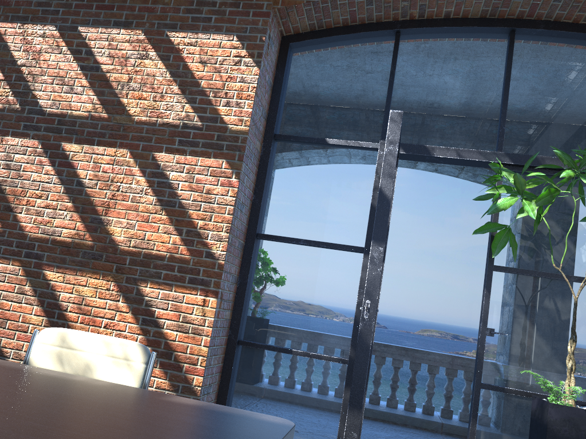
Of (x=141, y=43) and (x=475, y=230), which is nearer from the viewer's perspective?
(x=475, y=230)

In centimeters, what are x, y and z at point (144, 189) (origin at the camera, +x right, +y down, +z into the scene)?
(-109, -37, 372)

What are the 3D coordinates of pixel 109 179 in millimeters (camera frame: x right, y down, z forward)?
(-1372, -448, 3781)

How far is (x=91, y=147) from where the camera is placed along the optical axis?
386 cm

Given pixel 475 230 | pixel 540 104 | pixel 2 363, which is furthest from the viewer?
pixel 540 104

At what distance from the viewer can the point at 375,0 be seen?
378cm

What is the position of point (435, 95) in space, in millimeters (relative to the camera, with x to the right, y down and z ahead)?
(1112, -1123, 3950)

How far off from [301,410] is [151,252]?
1588 mm

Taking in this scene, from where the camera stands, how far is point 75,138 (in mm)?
3895

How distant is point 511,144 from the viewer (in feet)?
12.4

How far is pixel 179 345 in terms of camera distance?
3.47m

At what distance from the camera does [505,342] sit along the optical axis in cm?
356

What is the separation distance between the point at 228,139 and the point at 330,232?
1038mm

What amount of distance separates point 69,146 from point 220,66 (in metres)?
1.32

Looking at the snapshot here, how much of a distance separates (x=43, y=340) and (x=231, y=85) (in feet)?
7.69

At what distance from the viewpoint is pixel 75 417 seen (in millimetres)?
1203

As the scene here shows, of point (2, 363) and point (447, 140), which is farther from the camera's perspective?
point (447, 140)

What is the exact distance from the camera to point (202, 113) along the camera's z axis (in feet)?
12.3

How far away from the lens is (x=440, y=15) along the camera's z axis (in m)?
3.93

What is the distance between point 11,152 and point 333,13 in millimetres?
2746

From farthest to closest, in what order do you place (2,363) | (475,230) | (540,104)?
(540,104)
(475,230)
(2,363)

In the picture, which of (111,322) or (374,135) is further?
(374,135)

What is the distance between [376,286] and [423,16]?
2313 millimetres
